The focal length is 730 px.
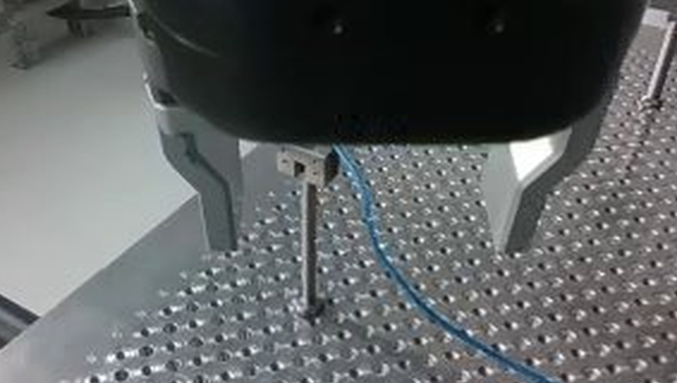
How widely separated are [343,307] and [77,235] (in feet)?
4.025

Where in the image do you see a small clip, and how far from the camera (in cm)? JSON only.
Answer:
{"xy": [307, 168], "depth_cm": 36.7}

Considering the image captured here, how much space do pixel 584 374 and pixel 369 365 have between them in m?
0.121

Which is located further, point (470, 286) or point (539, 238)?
point (539, 238)

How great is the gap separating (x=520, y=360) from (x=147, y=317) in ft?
0.724

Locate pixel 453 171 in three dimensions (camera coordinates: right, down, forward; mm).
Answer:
(88, -16, 561)

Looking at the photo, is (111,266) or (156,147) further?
(156,147)

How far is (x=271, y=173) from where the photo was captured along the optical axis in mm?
555

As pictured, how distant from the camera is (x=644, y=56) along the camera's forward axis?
716 mm

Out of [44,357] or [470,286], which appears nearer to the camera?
[44,357]

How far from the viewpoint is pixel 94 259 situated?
4.851ft

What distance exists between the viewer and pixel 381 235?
1.638 feet

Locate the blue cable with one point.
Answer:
(419,300)

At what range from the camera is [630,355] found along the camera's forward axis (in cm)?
42.2

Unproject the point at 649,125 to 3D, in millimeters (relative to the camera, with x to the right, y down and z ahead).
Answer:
(258, -55, 618)

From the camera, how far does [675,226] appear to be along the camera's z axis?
0.514 meters

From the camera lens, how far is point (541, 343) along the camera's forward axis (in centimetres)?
43.3

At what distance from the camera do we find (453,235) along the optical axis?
0.504 m

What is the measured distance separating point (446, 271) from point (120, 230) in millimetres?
1202
